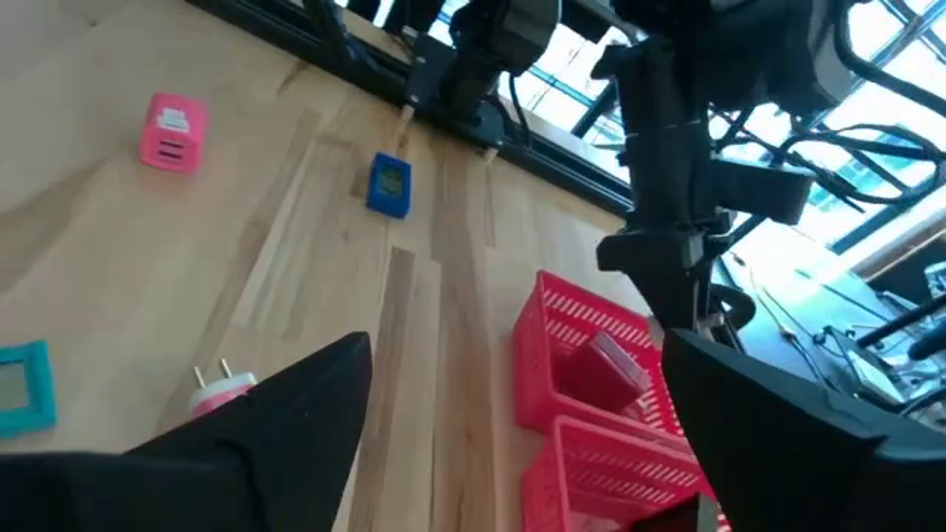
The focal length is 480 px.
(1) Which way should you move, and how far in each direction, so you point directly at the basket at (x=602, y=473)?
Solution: Right 0.070 m / down 0.187 m.
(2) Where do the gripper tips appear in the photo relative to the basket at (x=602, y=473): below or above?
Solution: Above.
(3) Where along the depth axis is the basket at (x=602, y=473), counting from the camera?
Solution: 0.319 m.
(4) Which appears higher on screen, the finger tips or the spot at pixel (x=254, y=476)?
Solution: The finger tips.
